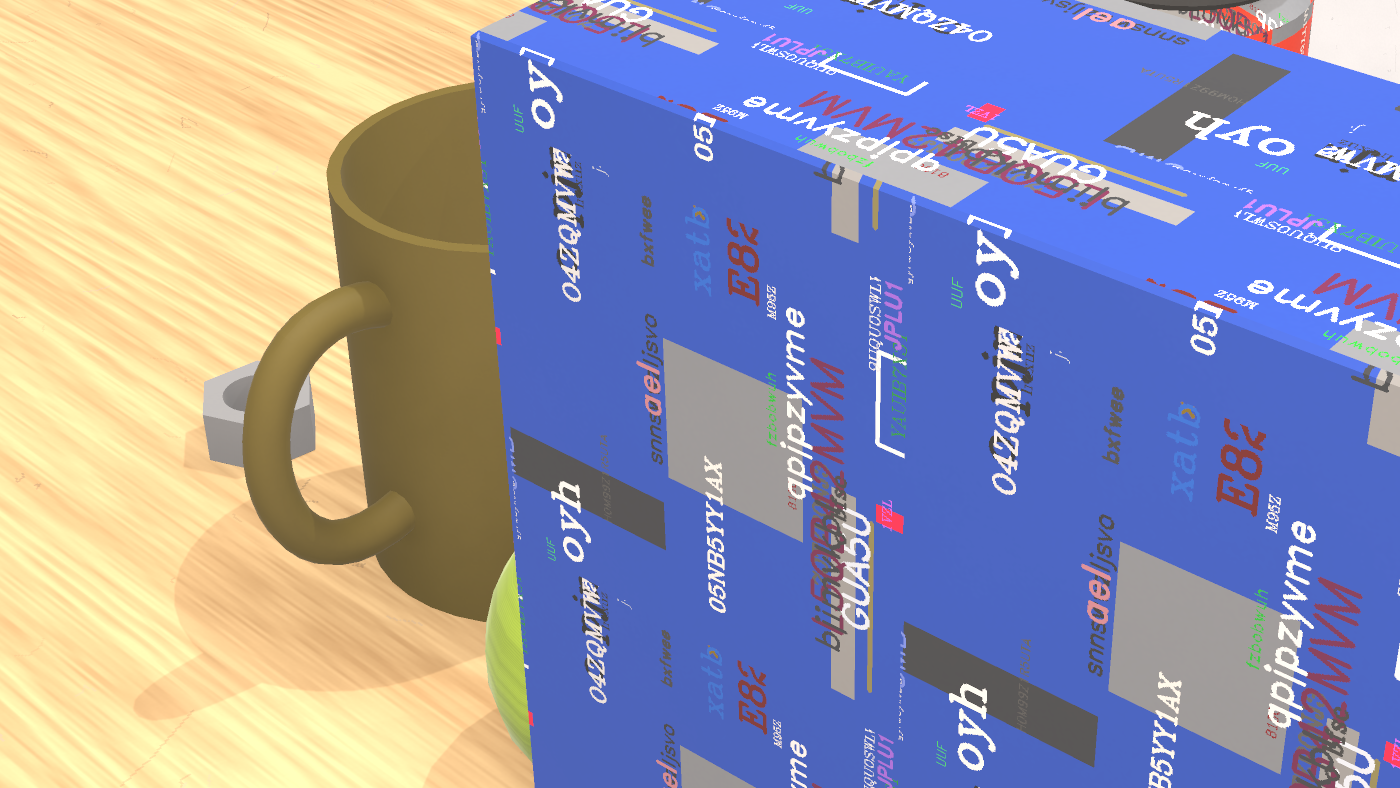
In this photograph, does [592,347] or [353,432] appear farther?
[353,432]

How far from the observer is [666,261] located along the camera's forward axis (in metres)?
0.334

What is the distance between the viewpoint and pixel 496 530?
0.547m

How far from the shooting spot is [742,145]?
0.314 metres

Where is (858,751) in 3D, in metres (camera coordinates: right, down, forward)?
(0.022, 0.050, 0.353)

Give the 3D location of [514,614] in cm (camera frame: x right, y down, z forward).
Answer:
(-3.6, 4.2, 48.6)

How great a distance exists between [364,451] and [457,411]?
0.042 metres

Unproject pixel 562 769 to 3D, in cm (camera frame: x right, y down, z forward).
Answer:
(-2.2, 6.0, 40.7)

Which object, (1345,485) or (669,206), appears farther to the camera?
(669,206)

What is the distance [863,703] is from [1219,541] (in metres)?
0.073

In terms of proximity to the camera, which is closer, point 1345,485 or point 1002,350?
point 1345,485

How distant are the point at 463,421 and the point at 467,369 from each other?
1.3cm

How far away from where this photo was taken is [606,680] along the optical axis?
1.271ft

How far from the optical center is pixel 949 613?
12.89 inches

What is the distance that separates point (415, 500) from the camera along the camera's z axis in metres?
0.552

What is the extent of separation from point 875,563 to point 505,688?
17.0 centimetres

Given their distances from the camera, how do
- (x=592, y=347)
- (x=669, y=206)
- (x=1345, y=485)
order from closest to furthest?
(x=1345, y=485), (x=669, y=206), (x=592, y=347)

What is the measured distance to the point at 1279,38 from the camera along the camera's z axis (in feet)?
1.750

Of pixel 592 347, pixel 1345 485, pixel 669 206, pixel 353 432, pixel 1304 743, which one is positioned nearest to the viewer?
pixel 1345 485

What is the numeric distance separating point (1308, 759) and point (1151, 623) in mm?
24

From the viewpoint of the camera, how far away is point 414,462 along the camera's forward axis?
1.788 feet

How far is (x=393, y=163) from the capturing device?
0.566m
